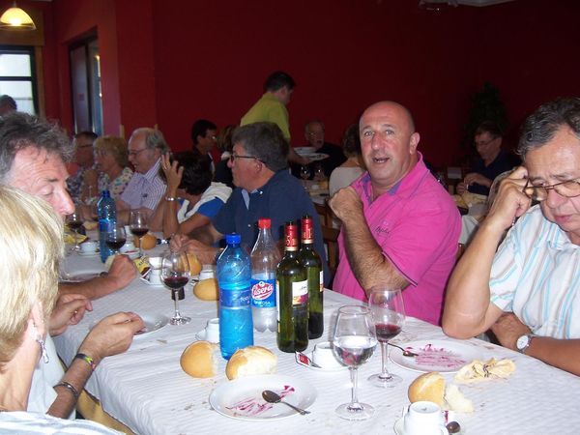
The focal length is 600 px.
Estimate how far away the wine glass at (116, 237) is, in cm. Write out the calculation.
Edge pixels: (116, 222), (116, 253)
Physical size ≈ 11.9 cm
Size in the image = 253 - 222 = 31 px
Depth = focal length · physical size / size in the image = 600 · 11.9 / 31 = 230.3 cm
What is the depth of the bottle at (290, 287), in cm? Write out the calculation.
Edge pixels: (291, 222), (293, 353)
Physical size ≈ 30.3 cm
Size in the image = √((293 - 291)² + (353 - 222)²) = 131 px
Depth = focal length · physical size / size in the image = 600 · 30.3 / 131 = 138.8 cm
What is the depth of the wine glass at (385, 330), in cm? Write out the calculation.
Edge pixels: (386, 288), (386, 387)
Physical size ≈ 19.8 cm
Size in the image = 387 - 288 = 99 px
Depth = focal length · physical size / size in the image = 600 · 19.8 / 99 = 120.0 cm
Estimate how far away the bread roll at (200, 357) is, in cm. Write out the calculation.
Edge pixels: (199, 340), (199, 378)
Physical size ≈ 8.7 cm
Size in the image = 378 - 340 = 38 px
Depth = focal length · physical size / size in the image = 600 · 8.7 / 38 = 137.4 cm
